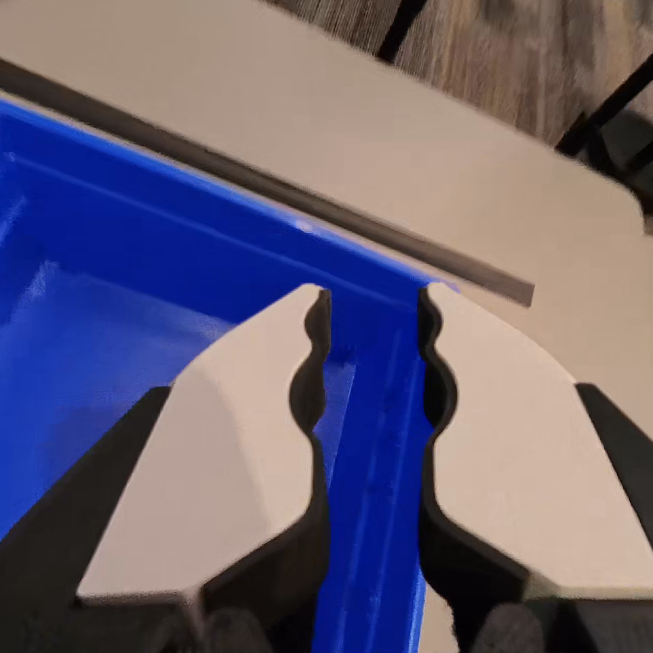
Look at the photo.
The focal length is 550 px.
What's the distance to the blue bin at (367, 481) from the camera position?

0.268 m

Determine whether the point at (74, 162) is positioned farther from the camera than the point at (245, 468).

yes

Estimate the camera's range to the point at (466, 430).

0.085 m

Now find how far the point at (74, 162) is from the blue bin at (367, 481).

0.194 m

The point at (332, 187) is how far from the camera?

0.394 m

Let me know the depth of the point at (561, 98).

1.793 m

Give me the range from the camera to the point at (368, 73).

0.451 m

Where along the depth axis is the point at (609, 34), counting from the camera?

2.070 m

